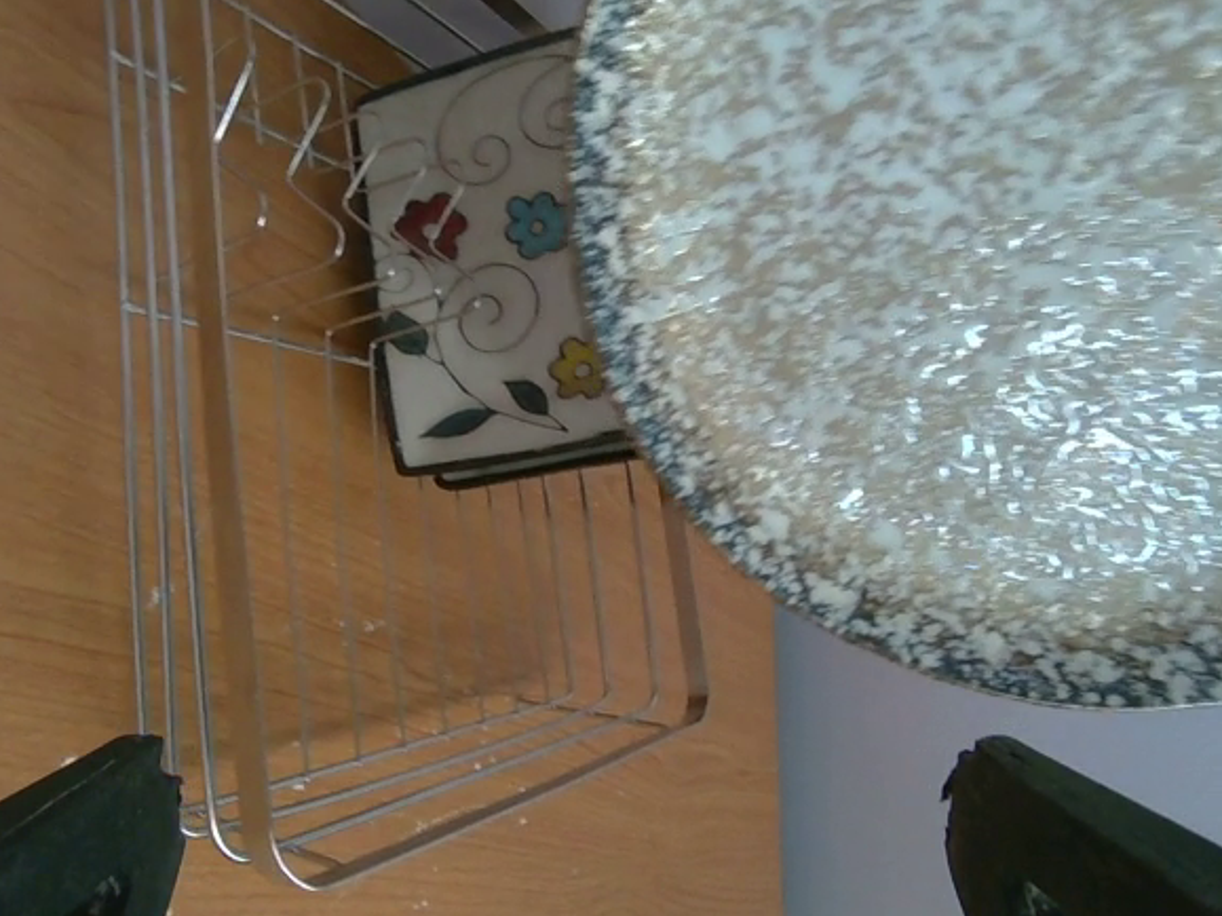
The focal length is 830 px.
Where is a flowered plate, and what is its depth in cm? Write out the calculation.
Pixel: (486, 296)
Endpoints: (458, 67), (516, 474)
Size in pixels = √((516 − 458)² + (474 − 67)²) = 411 px
True size ≈ 21.8 cm
Distance from the camera = focal length × true size ÷ size in pixels = 830 × 21.8 ÷ 411 = 44.0 cm
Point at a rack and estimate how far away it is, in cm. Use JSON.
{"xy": [412, 676], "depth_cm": 44.5}
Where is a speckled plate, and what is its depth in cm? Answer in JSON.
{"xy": [940, 296], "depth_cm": 21.1}
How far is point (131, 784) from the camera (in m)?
0.085
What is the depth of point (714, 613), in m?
0.778
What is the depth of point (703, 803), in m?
0.693
